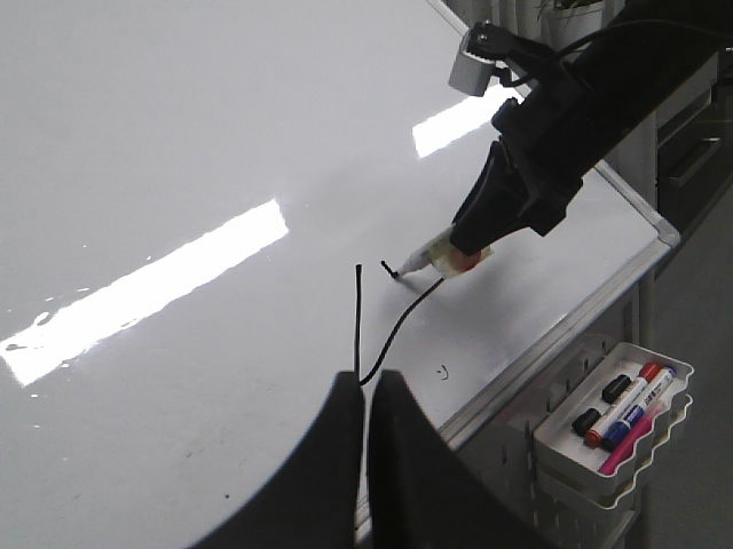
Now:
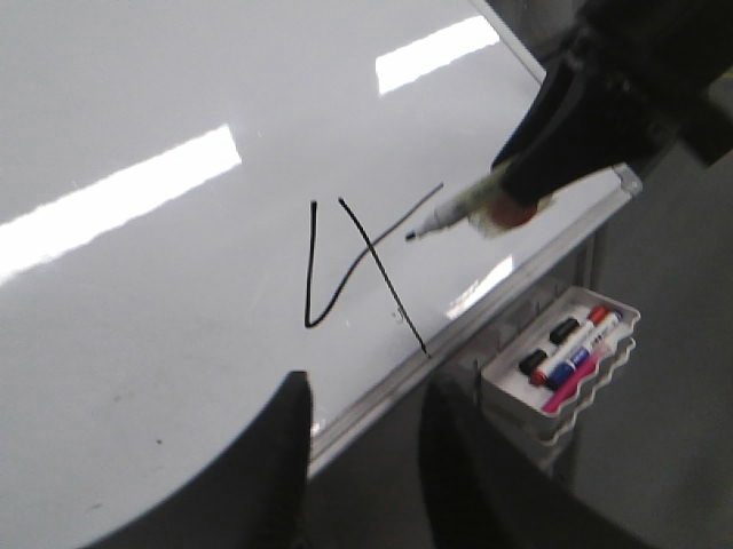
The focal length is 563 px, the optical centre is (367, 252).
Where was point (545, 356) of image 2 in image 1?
[599, 415]
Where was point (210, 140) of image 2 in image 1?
[260, 212]
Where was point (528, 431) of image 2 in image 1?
[588, 496]
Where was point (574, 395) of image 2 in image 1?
[631, 455]
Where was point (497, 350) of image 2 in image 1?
[548, 410]
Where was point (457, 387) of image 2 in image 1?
on the gripper
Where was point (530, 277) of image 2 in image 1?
[572, 331]
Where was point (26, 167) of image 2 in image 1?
[107, 245]
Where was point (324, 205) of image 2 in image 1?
[368, 267]
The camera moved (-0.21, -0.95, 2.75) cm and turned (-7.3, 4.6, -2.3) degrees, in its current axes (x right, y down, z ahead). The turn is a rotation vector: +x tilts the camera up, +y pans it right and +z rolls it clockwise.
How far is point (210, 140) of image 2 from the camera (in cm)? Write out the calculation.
Same point in image 1: (260, 212)
Lens distortion: small
With the camera's turn undone = (260, 212) rotated by (7.3, -4.6, 2.3) degrees = (213, 132)
Parallax in y = 132 - 140 = -8 px, too small to triangulate
Depth by eye ≈ 41.4 cm
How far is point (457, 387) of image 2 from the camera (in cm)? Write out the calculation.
Same point in image 1: it moves with the camera, so can't triangulate
Depth by eye ≈ 10.4 cm
